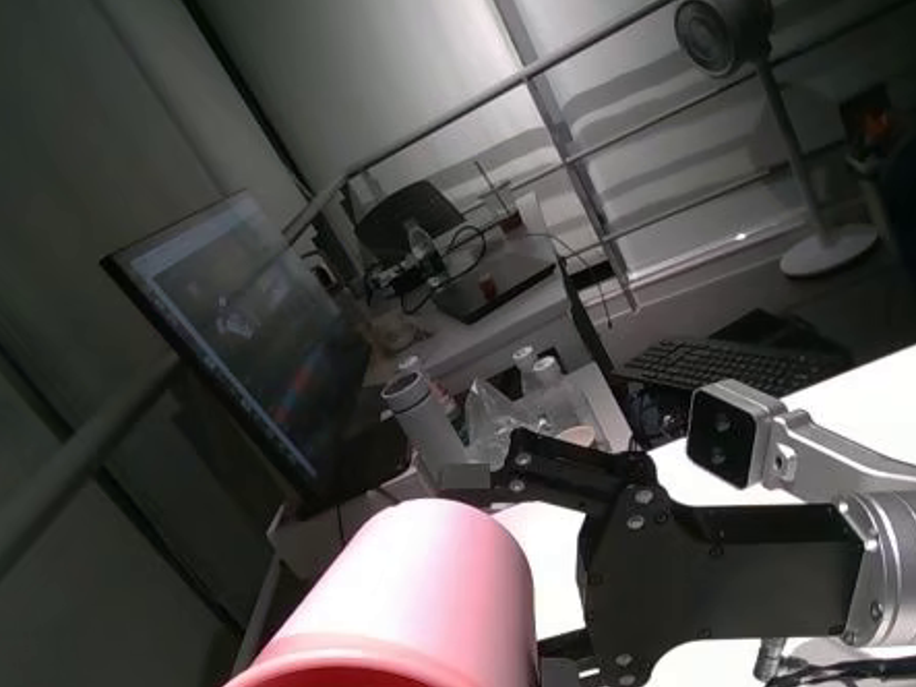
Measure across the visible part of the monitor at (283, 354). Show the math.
Real size ~ 37.3 cm
Edges: (172, 227), (349, 430)
Size in pixels = sqrt((349 - 172)**2 + (430 - 227)**2) = 269 px
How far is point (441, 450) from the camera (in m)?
1.185
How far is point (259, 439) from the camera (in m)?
0.973
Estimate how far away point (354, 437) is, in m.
1.409
